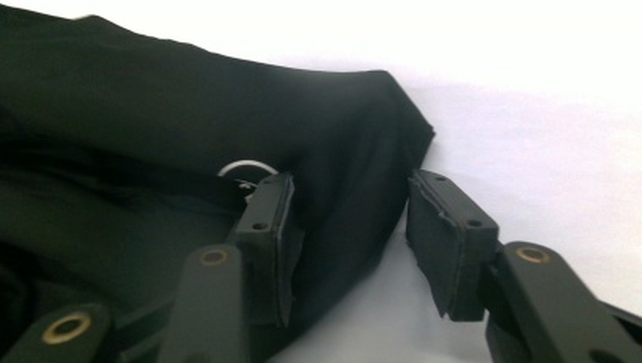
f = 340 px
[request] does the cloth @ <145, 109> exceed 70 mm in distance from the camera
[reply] yes
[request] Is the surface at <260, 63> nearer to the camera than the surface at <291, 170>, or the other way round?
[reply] The surface at <291, 170>, it seems.
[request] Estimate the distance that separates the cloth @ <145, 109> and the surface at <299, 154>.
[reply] The distance is about 73 mm.
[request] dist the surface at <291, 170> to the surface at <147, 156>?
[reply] About 55 mm apart.
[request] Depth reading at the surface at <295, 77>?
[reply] It's 134 mm away.
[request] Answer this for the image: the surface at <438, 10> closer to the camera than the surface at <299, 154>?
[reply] no
